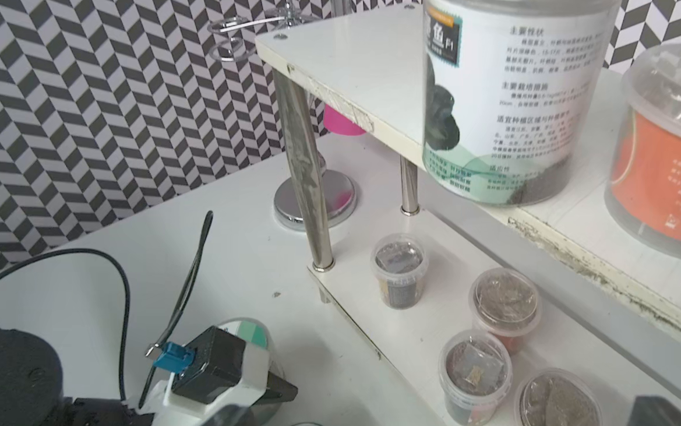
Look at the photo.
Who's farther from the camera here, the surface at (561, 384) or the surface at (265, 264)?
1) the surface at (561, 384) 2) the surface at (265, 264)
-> 2
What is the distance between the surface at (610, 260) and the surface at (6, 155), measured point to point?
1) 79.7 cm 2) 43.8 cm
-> 1
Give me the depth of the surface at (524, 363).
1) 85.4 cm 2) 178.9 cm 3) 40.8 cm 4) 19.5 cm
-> 3
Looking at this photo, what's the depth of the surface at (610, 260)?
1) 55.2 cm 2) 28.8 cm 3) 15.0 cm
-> 3
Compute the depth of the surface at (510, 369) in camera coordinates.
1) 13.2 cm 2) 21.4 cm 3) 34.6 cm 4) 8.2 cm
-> 3
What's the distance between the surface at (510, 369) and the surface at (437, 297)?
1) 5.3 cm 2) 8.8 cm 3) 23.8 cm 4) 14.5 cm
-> 4
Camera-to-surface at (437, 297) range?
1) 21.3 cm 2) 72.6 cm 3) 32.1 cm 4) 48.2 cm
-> 4
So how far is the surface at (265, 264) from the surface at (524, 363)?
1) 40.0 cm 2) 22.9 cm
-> 1
